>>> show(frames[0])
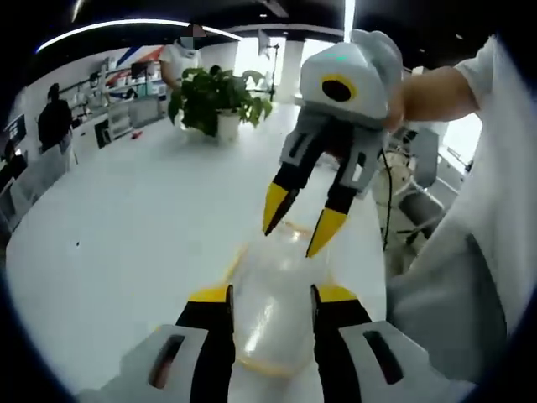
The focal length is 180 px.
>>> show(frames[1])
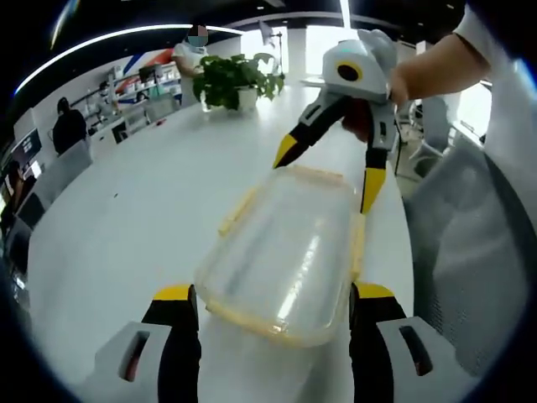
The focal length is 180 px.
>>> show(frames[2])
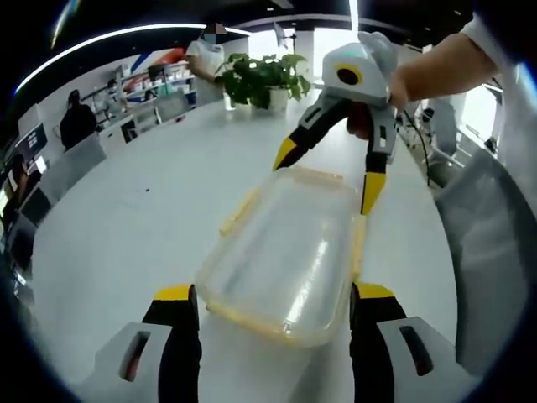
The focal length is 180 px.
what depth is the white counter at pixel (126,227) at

It's 9.3 in away.

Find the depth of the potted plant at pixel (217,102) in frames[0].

About 18.8 in.

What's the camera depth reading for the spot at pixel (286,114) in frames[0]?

Somewhere near 45.2 in.

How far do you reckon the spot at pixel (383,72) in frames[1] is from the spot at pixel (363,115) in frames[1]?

About 2.9 in.

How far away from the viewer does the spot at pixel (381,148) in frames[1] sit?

Maybe 5.7 in.

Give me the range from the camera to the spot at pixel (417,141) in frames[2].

The camera is 97.0 in from the spot at pixel (417,141) in frames[2].

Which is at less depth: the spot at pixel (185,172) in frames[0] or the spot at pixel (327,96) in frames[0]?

Pretty sure it's the spot at pixel (327,96) in frames[0].

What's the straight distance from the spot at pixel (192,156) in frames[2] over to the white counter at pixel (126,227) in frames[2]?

About 9.9 in, straight-line.

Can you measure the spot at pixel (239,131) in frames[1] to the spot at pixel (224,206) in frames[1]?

~13.4 in

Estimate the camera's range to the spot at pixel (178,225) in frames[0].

11.6 in or so.

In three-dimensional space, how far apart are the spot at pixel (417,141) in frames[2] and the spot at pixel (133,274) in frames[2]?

The distance is about 156.8 in.

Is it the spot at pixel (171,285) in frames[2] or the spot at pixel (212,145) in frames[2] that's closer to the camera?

The spot at pixel (171,285) in frames[2], I think.

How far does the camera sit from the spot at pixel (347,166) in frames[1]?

Somewhere near 13.8 in.

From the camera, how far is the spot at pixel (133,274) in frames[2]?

I'd estimate 6.8 in.

